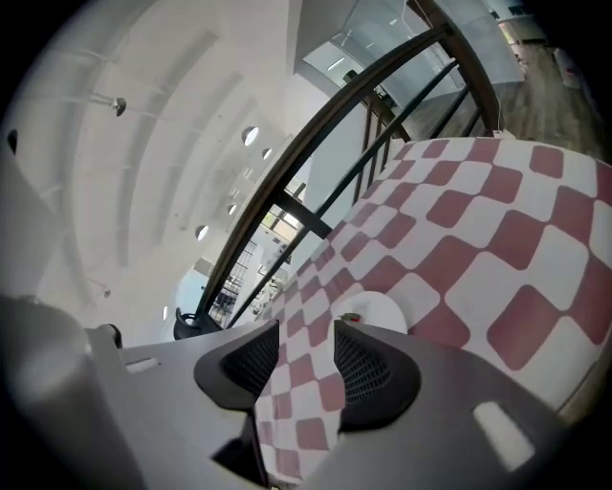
(1) Camera-to-spot at pixel (248, 197) range? I need it in m.
Solution: 5.18
(2) distance camera the plate
I need it in m. Not visible? Then just say "absent".
Solution: 0.22
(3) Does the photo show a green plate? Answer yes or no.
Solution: no
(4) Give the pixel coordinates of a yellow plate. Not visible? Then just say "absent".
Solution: absent
